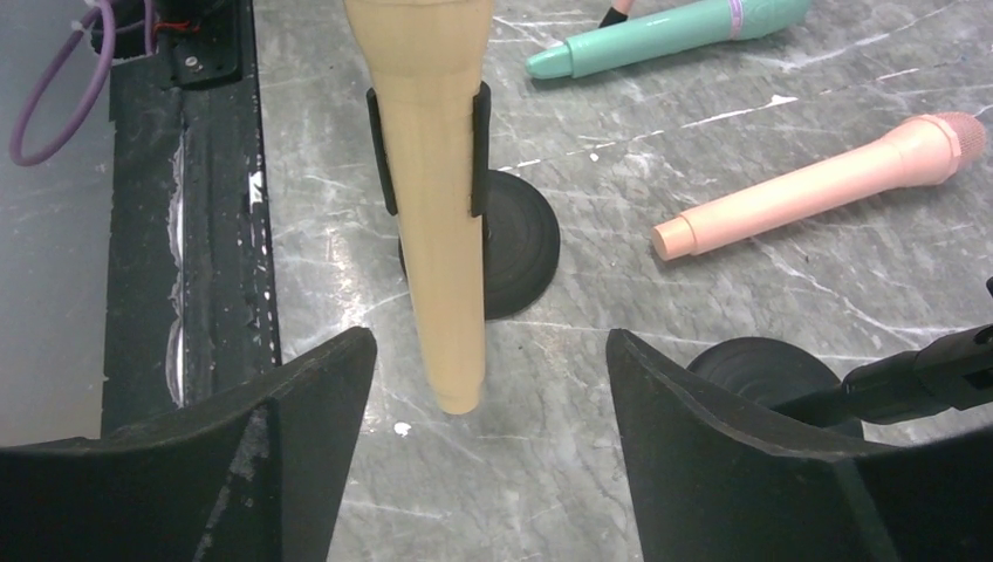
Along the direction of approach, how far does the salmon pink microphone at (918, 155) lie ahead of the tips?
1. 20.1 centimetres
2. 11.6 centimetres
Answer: 1
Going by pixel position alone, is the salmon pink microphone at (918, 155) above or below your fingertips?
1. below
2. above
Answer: 2
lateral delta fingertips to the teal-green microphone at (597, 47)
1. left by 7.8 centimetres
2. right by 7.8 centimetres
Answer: 2
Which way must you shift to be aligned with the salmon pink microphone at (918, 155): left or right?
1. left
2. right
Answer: 2
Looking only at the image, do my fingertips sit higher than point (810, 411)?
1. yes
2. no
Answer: 1
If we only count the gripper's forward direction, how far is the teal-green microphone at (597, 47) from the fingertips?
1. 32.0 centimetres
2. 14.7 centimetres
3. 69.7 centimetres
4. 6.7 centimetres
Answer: 1
